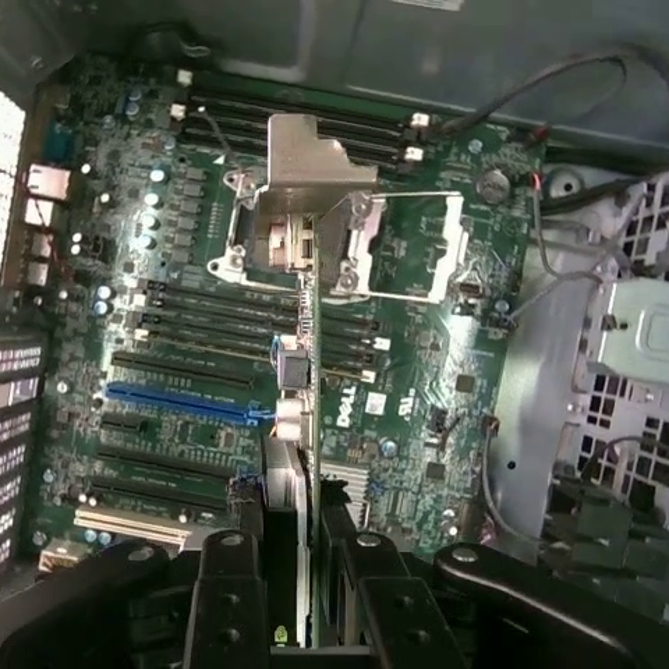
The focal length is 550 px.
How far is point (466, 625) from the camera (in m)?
0.097
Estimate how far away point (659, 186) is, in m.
0.327
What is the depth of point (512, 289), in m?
0.341
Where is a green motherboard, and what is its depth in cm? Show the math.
Position in the image: (138, 310)
Endpoints: (45, 301), (507, 330)
Apparent size = √((507 - 45)² + (330 - 301)²) = 463 px
Actual size ≈ 29.2 cm
Depth = focal length · actual size / apparent size = 550 · 29.2 / 463 = 34.7 cm
